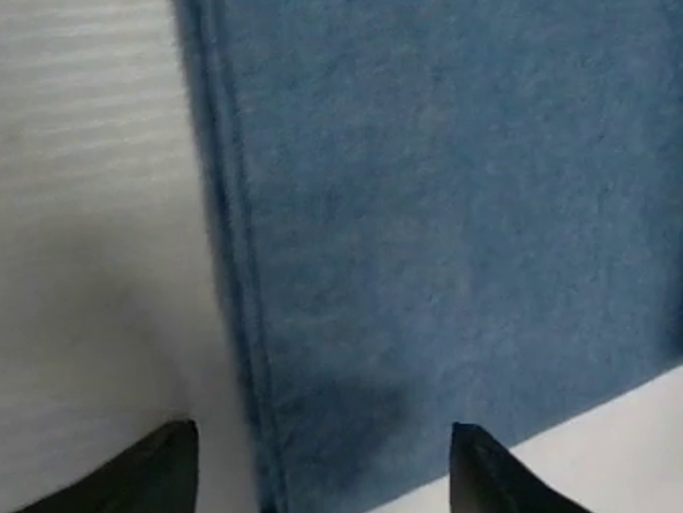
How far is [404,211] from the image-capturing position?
14.9 cm

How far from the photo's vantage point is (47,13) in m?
0.107

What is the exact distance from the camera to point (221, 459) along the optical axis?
0.156 meters

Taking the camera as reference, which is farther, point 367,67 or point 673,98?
point 673,98

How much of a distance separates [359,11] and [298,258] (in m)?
0.042

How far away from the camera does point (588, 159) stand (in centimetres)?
16.7

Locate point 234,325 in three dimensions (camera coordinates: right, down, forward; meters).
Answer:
(-0.019, 0.013, 0.143)

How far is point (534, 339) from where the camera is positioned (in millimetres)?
185

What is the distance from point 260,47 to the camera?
121 mm

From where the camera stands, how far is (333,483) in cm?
17.1

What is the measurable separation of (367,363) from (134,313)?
5.1 centimetres

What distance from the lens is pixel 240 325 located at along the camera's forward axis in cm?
14.3

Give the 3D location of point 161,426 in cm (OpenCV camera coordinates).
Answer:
(-3.1, 2.9, 13.6)

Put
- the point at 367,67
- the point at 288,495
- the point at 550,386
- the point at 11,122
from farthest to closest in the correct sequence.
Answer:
the point at 550,386, the point at 288,495, the point at 367,67, the point at 11,122

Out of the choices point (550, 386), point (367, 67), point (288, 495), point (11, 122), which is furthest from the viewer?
point (550, 386)

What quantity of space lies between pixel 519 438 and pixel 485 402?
2.1cm

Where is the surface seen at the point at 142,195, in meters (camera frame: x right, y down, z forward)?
(-0.030, -0.009, 0.124)

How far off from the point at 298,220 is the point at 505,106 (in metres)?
0.044

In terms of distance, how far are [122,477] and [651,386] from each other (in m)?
0.166

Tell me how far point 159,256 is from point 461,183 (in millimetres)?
59

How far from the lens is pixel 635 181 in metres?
0.178

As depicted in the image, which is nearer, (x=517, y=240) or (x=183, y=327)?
(x=183, y=327)

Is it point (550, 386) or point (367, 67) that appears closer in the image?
point (367, 67)
